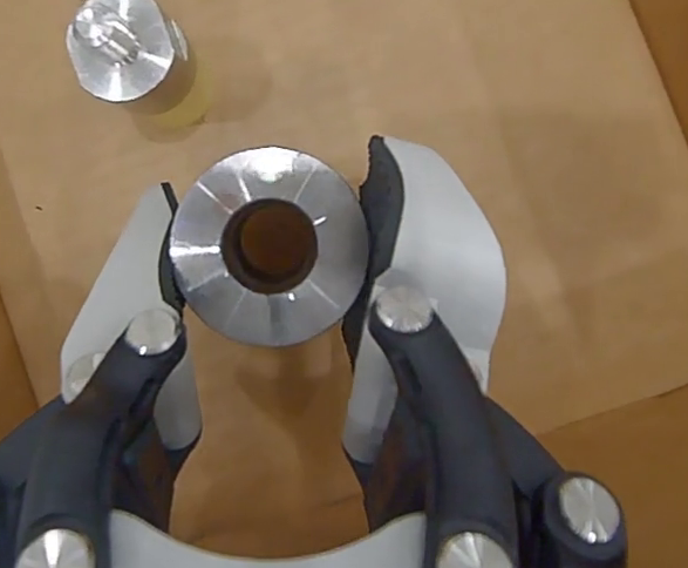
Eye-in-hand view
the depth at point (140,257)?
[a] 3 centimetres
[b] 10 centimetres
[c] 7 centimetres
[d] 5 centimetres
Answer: b
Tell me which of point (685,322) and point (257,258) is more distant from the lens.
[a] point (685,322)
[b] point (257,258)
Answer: a
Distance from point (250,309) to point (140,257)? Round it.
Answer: 2 centimetres.
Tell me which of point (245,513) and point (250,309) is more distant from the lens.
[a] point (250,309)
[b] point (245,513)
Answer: b
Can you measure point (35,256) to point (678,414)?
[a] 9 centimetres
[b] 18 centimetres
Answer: b
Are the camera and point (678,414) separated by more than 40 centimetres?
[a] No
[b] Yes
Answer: a
